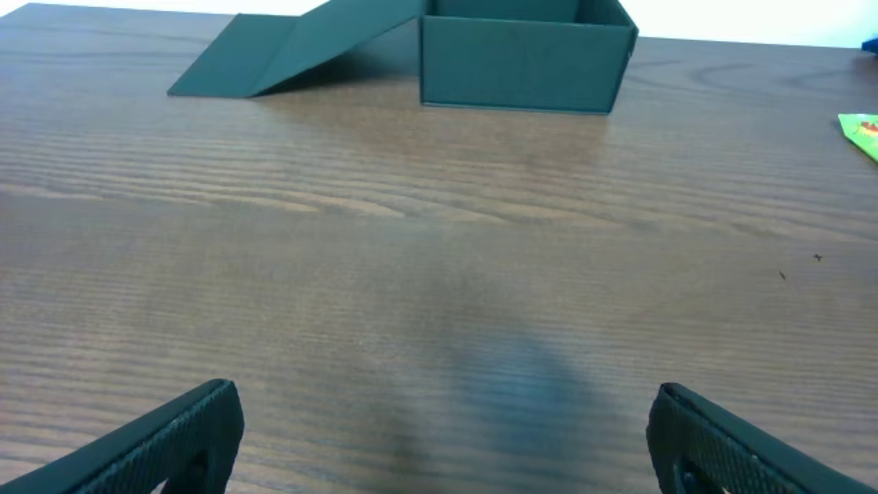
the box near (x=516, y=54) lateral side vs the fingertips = right
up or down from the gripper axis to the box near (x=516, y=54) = up
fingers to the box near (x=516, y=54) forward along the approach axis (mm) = 350
